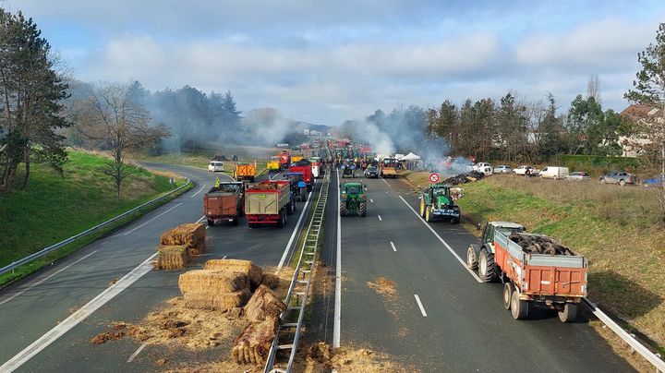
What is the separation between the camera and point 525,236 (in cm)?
1569

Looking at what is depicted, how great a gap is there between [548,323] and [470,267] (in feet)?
18.9

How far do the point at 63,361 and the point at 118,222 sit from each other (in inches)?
812

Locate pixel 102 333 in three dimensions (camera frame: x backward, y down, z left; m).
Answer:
(-12.09, 3.87, 6.03)

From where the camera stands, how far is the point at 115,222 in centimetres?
2938

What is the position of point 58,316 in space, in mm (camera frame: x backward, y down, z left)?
(-13703, 3866, 8159)

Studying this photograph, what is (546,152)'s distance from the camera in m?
72.2

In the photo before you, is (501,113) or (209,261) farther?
(501,113)

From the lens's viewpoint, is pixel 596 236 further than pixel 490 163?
No

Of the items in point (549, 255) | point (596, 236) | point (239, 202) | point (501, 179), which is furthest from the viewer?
point (501, 179)

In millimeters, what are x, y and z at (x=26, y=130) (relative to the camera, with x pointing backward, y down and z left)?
(-32125, -3903, 21384)

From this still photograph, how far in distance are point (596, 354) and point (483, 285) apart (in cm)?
562

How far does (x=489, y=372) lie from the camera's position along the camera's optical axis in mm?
10078

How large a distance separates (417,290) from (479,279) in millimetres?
2987

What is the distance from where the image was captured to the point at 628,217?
20.9 meters

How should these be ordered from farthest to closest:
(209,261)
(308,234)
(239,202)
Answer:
(239,202)
(308,234)
(209,261)

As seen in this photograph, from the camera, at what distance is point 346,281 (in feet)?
55.6

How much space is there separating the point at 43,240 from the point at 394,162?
48372 mm

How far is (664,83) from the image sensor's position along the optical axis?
60.6ft

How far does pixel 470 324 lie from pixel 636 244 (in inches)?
392

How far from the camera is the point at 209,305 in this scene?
13867 mm

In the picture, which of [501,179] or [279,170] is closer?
[501,179]

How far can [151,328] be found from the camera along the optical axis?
12586mm
